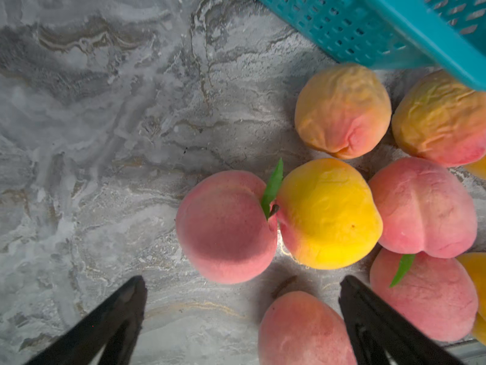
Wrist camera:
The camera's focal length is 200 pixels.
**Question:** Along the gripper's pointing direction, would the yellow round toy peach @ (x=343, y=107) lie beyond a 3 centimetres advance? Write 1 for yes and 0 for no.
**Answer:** 1

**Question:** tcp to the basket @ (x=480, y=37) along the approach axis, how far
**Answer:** 7.9 centimetres.

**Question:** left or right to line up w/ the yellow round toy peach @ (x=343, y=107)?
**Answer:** Right.

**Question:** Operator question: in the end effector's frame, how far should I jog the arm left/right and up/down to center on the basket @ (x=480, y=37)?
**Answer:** Right by 14.0 centimetres, then up by 10.0 centimetres.

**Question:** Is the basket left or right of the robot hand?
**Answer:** Right.

